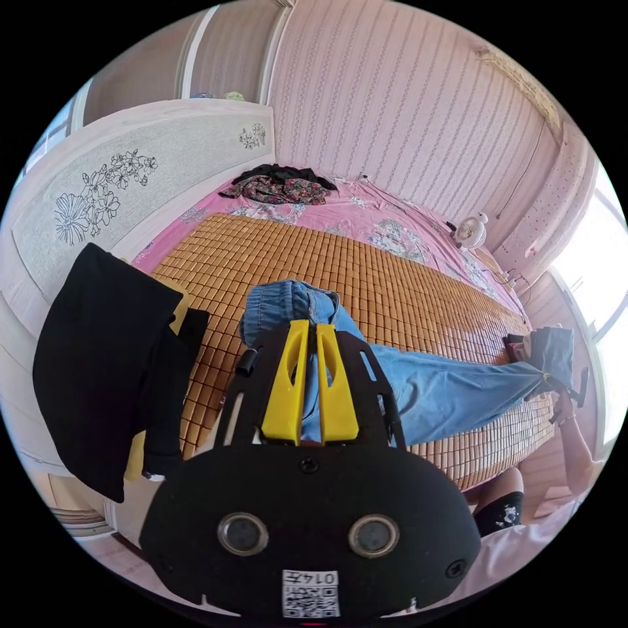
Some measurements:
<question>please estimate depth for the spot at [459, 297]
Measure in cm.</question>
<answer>around 75.2 cm</answer>
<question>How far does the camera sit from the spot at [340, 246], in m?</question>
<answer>around 0.739 m</answer>
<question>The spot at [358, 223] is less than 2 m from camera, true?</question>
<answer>yes</answer>
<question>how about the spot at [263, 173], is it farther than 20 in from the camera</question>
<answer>yes</answer>
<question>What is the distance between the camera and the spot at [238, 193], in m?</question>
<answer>around 0.878 m</answer>
